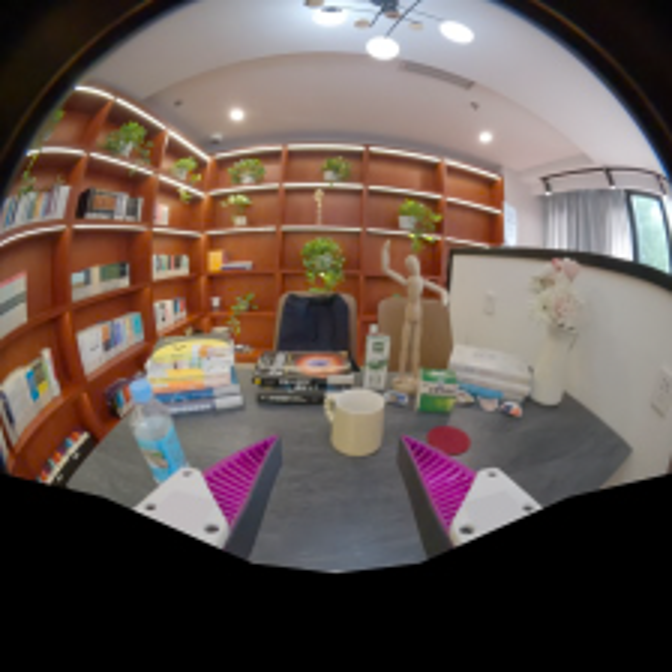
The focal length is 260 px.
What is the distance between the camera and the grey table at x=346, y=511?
29.0 cm.
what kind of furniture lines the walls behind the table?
wooden bookshelves
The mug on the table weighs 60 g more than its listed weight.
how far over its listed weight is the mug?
60 g
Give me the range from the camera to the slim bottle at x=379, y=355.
61.3 cm.
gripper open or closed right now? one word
open
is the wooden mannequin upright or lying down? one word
upright
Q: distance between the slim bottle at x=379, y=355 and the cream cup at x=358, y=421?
25.0 cm.
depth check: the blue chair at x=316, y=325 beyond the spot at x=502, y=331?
Yes.
